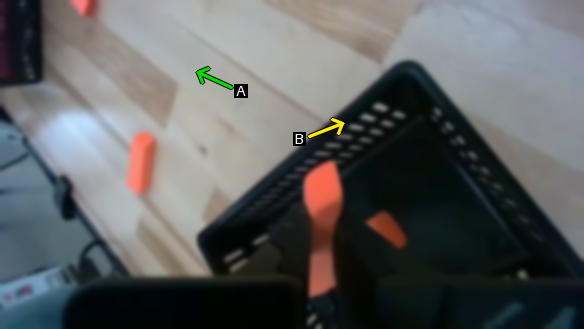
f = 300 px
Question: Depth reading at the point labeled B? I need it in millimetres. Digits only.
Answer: 132

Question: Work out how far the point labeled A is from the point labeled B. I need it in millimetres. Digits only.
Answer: 154

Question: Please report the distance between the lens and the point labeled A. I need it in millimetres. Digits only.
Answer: 237

